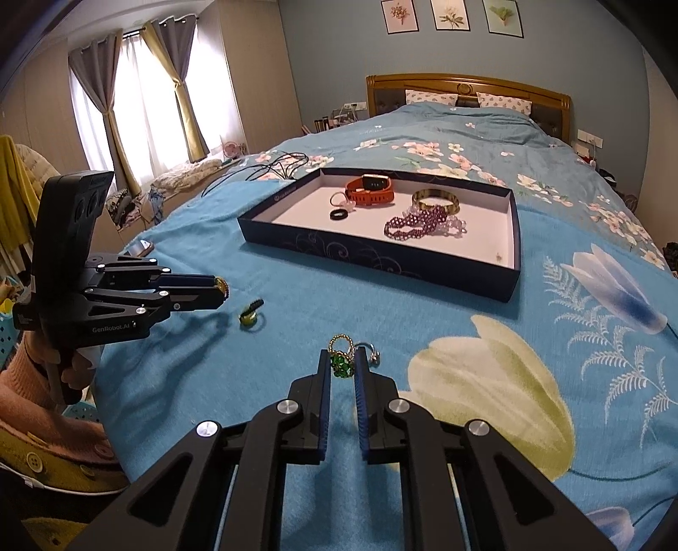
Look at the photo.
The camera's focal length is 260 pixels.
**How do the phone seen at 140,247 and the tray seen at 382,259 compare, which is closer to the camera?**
the tray

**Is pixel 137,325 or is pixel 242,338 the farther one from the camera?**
pixel 242,338

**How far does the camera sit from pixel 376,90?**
about 71.7 inches

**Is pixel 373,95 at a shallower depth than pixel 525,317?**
nope

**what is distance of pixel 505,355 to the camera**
about 5.6 inches

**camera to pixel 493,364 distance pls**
about 5.5 inches

